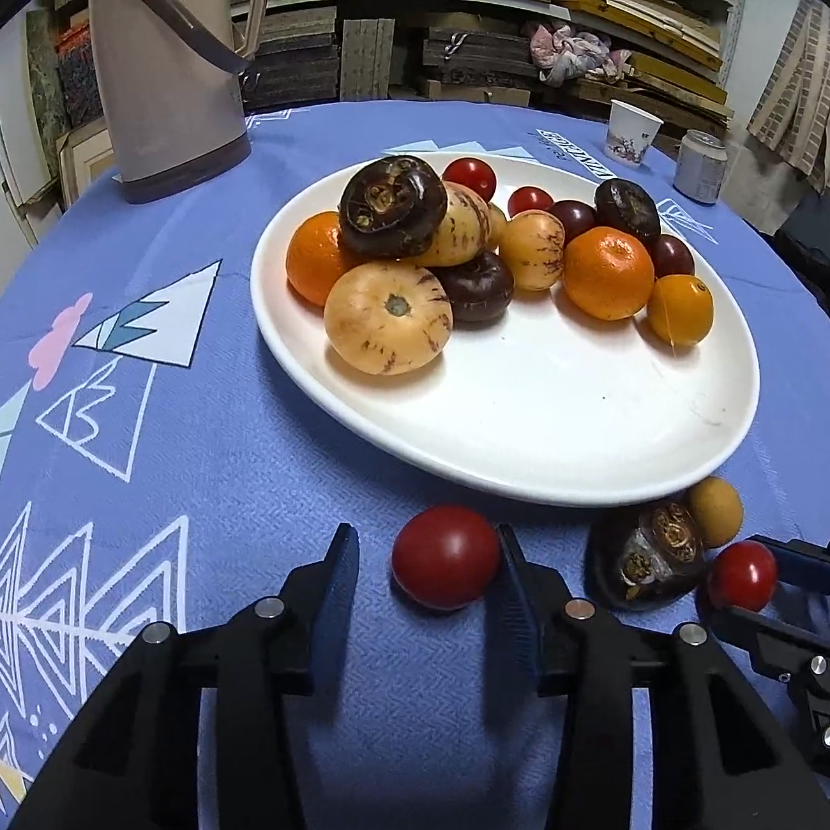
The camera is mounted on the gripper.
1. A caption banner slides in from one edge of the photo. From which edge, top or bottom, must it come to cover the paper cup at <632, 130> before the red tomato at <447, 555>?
top
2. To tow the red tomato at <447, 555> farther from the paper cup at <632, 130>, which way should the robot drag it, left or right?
left
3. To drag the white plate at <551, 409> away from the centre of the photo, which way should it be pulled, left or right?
right
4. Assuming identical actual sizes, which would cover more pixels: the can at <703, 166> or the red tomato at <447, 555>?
the red tomato
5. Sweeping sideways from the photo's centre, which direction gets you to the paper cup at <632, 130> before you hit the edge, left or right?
right
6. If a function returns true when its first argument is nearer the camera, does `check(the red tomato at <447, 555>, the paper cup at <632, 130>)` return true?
yes
